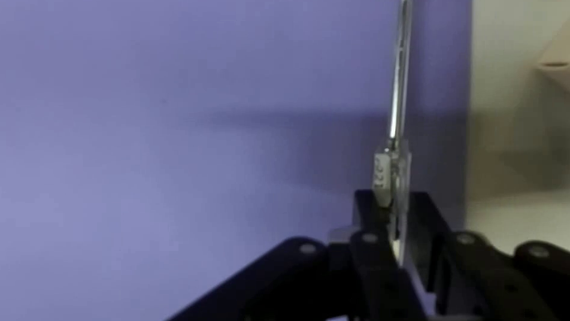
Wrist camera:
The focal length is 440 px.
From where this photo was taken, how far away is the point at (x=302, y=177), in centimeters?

About 19.8cm

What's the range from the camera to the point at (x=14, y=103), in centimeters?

About 20.1cm

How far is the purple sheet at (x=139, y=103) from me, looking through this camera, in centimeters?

About 19.7cm

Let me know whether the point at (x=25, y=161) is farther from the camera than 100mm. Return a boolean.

True

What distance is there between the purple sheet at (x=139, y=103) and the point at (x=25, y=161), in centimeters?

About 6.0cm

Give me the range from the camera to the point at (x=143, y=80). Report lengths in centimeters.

About 19.5cm

